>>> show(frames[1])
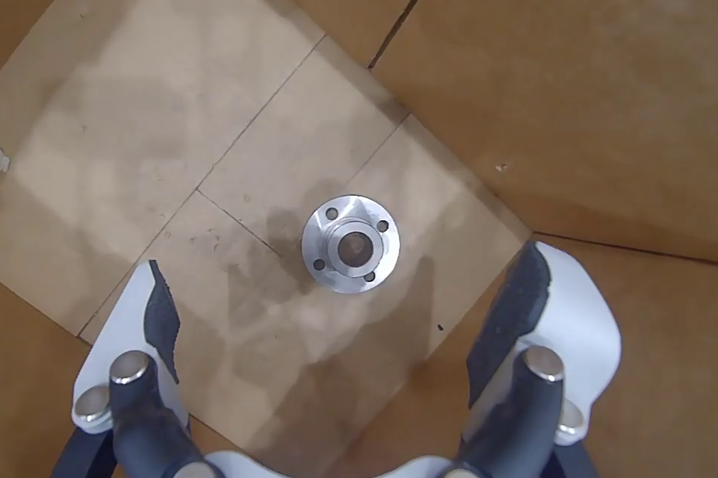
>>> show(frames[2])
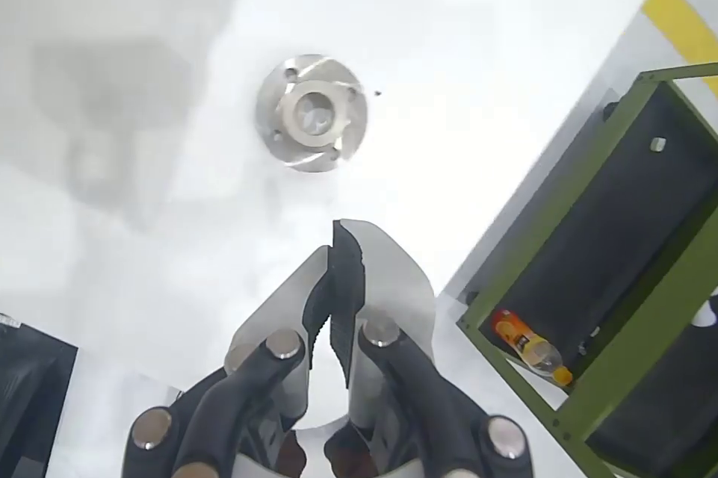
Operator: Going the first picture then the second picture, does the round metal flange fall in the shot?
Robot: No
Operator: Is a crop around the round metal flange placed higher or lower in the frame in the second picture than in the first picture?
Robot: Higher
